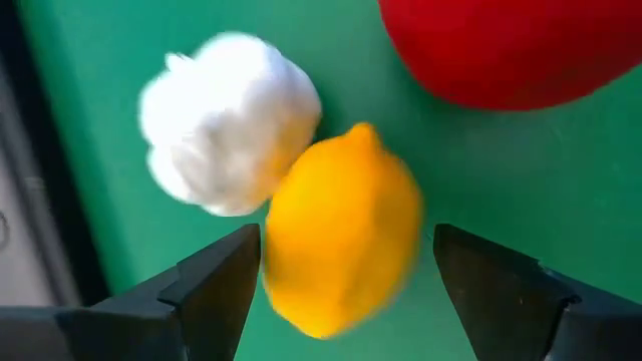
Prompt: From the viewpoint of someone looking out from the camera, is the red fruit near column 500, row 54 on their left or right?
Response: right

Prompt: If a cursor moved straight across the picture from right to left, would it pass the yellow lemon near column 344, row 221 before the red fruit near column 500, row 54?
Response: no

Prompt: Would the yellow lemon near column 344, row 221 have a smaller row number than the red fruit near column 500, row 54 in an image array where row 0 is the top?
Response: no

